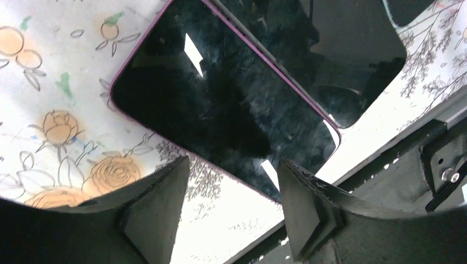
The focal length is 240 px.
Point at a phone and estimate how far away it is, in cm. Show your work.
Location: (198, 86)
Opposite edges: (197, 154), (264, 57)
Span in pixels = √((264 - 197)² + (154 - 57)²) = 118 px
True span ≈ 6.9 cm
Distance from the camera = focal length × true span / span in pixels = 240 × 6.9 / 118 = 14.0 cm
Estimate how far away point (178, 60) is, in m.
0.121
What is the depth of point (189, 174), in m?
0.157
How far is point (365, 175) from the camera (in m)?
0.208
